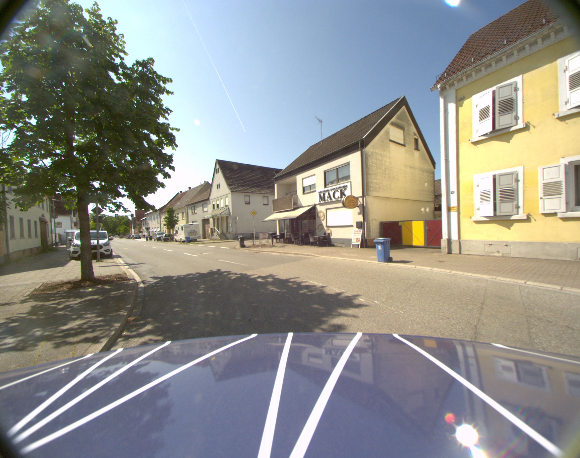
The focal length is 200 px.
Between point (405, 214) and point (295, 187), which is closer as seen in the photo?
point (405, 214)

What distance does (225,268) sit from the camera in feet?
30.2

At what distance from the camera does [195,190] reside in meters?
49.2

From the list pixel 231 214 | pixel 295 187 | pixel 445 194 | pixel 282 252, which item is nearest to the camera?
pixel 445 194

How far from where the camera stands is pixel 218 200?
107ft

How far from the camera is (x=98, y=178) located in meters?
5.46

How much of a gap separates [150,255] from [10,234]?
8.00 metres

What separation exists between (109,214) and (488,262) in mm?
13784

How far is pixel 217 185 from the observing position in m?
32.4

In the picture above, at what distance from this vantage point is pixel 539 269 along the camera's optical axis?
6.20m

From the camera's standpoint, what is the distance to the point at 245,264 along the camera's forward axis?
10.2 m

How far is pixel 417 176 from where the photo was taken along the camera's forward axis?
50.6 ft

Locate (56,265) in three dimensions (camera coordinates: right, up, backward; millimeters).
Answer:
(-13650, -2002, -11830)

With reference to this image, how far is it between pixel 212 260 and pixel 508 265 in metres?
13.0

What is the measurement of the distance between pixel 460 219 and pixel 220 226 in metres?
30.4

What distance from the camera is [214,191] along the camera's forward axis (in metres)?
33.2

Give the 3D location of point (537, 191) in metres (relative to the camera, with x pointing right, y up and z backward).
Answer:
(8.07, 1.29, -6.66)

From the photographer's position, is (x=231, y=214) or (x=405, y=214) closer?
(x=405, y=214)

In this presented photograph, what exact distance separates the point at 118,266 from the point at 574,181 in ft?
62.7

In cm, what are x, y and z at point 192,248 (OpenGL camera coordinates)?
(-980, -173, -2019)

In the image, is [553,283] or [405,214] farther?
[405,214]

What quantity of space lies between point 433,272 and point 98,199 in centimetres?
1060

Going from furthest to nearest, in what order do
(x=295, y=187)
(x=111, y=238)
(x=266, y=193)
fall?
(x=266, y=193) → (x=295, y=187) → (x=111, y=238)
